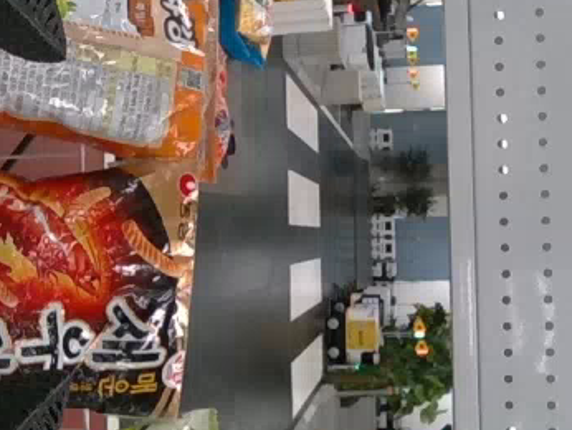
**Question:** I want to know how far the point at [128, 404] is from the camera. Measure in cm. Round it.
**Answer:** Somewhere near 41 cm.

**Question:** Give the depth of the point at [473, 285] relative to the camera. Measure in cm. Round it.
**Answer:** Estimated at 39 cm.

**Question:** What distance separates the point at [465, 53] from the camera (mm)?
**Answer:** Looks like 398 mm.

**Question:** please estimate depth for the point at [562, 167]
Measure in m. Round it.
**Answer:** 0.39 m from the camera.

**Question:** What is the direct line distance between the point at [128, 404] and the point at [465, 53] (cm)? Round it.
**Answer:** About 30 cm.

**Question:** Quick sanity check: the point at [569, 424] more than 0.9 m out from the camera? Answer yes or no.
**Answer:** no

